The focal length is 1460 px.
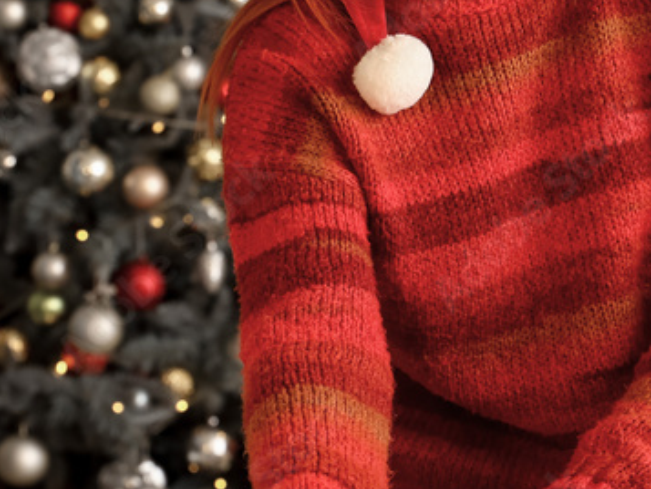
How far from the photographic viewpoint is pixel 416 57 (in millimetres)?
1051

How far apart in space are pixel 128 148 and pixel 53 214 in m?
0.19

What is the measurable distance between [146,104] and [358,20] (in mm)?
1828

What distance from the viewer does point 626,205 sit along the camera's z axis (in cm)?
105

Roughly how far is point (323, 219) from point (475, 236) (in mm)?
127

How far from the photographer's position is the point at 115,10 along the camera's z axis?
289 cm

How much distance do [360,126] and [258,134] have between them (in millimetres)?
76

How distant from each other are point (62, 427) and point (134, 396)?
0.17 meters

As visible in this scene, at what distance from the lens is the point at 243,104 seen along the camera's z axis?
43.1 inches

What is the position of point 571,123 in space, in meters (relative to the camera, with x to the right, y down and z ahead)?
(0.18, -0.09, 1.07)

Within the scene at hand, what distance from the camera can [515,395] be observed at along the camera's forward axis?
1.08m

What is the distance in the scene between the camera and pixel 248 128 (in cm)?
108

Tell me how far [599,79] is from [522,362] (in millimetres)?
214

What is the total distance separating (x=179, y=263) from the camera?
2918mm

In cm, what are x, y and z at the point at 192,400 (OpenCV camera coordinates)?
(-26, 31, 289)

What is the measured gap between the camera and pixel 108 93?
2909 millimetres

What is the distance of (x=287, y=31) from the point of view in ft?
3.64

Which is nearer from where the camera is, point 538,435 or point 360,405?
point 360,405

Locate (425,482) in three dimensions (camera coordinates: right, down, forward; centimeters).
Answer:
(8, 19, 115)
